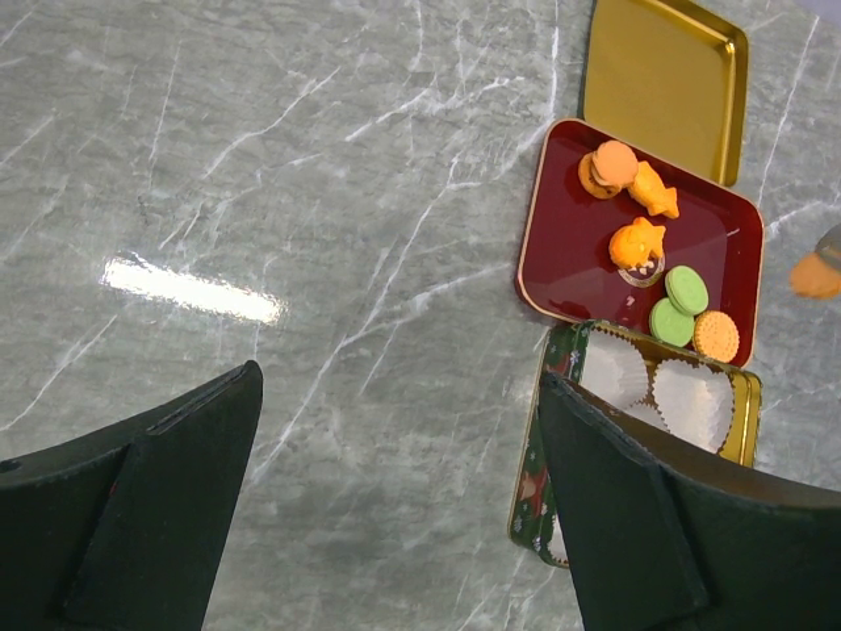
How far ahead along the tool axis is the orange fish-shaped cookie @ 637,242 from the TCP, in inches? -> 9.4 in.
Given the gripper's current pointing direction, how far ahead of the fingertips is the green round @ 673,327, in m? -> 0.194 m.
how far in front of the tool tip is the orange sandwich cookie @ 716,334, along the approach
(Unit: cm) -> 19.6 cm.
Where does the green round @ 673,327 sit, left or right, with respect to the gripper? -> Right.
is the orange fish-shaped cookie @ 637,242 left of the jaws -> No.
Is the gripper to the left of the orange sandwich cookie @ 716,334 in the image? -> Yes.
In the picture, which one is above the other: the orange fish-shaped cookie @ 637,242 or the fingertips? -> The orange fish-shaped cookie @ 637,242.
